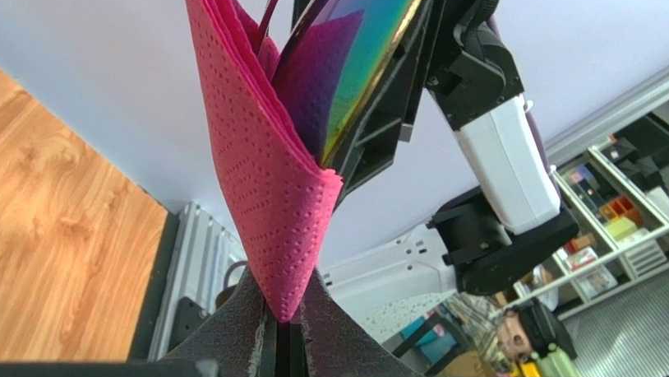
The depth of the sheet @ (260, 142) is 9.4 centimeters.
A straight line from pixel (524, 17) to the sheet @ (260, 142) would be 73.9 centimeters long.
Depth comparison of pixel (486, 343) and pixel (83, 149): the farther is pixel (486, 343).
From the viewpoint of this photo, pixel (439, 127) is 84.3 centimeters away.
Pixel (486, 343) and pixel (439, 127) are 349.6 centimeters apart.
By my estimate, pixel (632, 142) is 457.6 centimeters from the camera.
As the crow flies, pixel (631, 203) to pixel (83, 149) is 454.3 centimeters.
Depth-wise, of pixel (631, 203) and pixel (524, 17), the nearer is pixel (524, 17).
